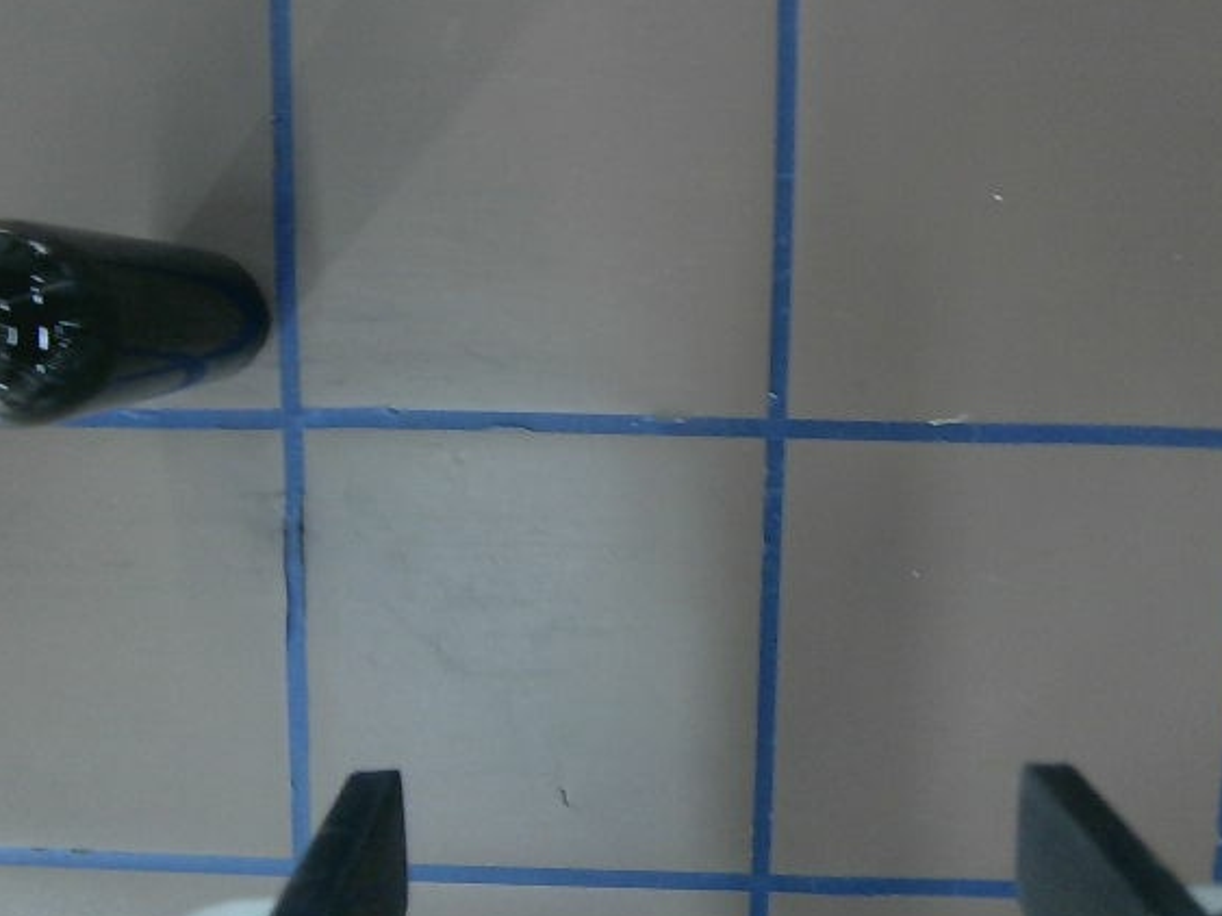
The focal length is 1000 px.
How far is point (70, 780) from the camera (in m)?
0.53
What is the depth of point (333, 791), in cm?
52.3
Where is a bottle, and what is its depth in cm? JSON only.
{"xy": [53, 322], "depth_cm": 33.7}
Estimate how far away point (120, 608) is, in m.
0.51
